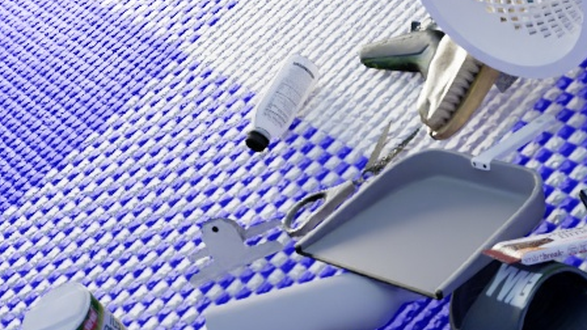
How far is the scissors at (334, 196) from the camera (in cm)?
114.5
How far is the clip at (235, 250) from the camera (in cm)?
114.6
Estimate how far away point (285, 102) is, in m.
1.238
